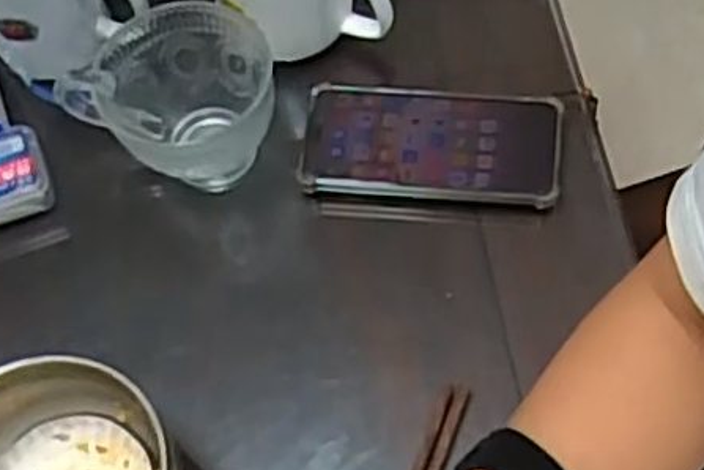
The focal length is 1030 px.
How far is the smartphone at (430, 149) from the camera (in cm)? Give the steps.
Edges: (303, 139), (560, 155)
Physical size parallel to the image plane ≈ 16.8 cm
Apparent size = sqrt((560 - 303)^2 + (155 - 139)^2) = 257 px
Distance from the camera = focal length * physical size / apparent size = 1030 * 16.8 / 257 = 67.3 cm
